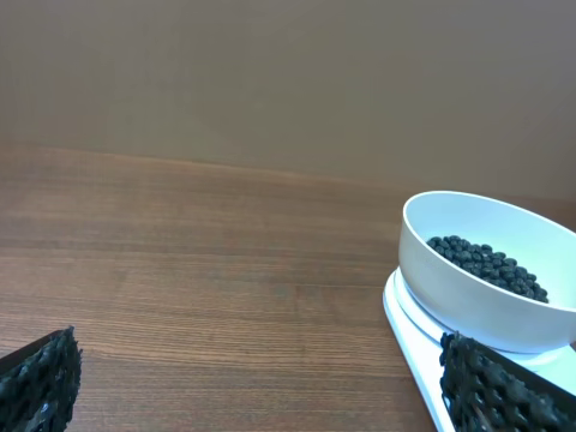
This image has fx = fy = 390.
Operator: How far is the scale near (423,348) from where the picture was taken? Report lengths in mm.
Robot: 312 millimeters
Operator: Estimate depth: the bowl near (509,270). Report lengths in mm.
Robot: 364 millimeters
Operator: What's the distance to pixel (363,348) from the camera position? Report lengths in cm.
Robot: 33.2 centimeters
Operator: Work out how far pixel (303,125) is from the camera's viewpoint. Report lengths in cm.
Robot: 60.2 centimeters
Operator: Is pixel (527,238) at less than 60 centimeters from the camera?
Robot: Yes
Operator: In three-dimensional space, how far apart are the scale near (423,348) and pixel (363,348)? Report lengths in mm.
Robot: 48 millimeters
